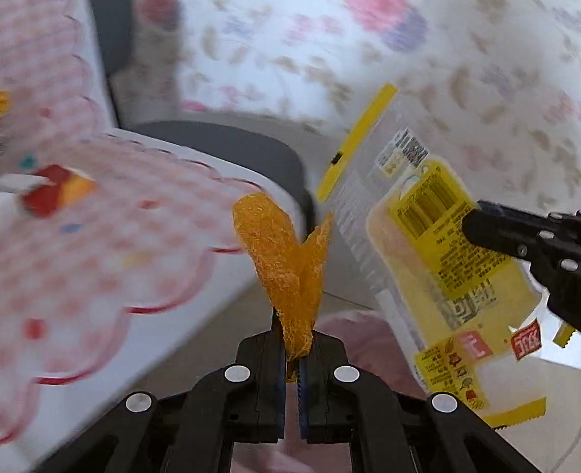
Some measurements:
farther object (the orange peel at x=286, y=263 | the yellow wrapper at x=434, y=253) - The yellow wrapper.
